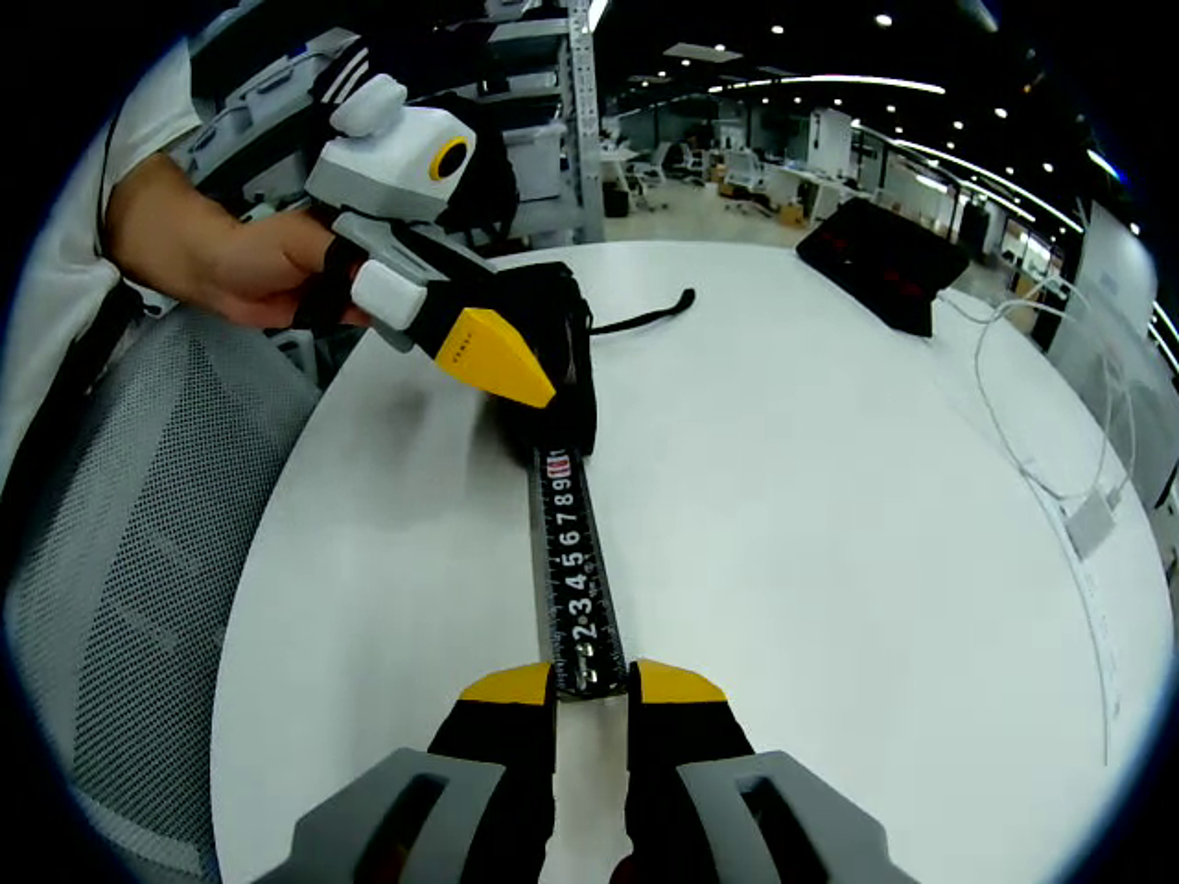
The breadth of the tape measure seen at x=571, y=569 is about 23 mm.
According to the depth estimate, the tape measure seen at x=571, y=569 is 131 mm from the camera.
